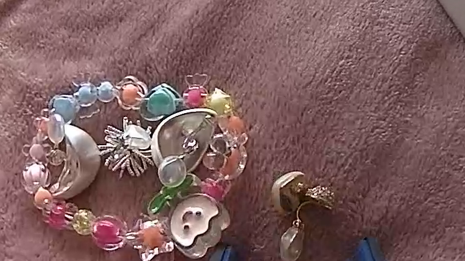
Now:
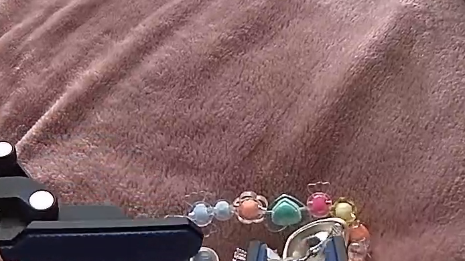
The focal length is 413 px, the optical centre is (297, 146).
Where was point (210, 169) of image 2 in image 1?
[102, 53]
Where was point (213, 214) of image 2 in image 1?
[96, 95]
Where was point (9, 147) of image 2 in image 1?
moved
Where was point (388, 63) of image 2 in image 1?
out of view
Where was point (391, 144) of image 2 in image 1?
[278, 29]
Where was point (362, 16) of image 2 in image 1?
out of view
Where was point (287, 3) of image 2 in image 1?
out of view
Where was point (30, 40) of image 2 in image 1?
out of view
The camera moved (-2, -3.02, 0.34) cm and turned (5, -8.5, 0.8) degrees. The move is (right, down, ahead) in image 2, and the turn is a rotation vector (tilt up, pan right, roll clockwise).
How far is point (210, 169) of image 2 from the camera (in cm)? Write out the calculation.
Match in image 1: (102, 53)
Lens distortion: too large to triangulate
Depth ≈ 15.3 cm
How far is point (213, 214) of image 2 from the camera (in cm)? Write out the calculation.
Match in image 1: (96, 95)
Lens distortion: too large to triangulate
Depth ≈ 14.3 cm
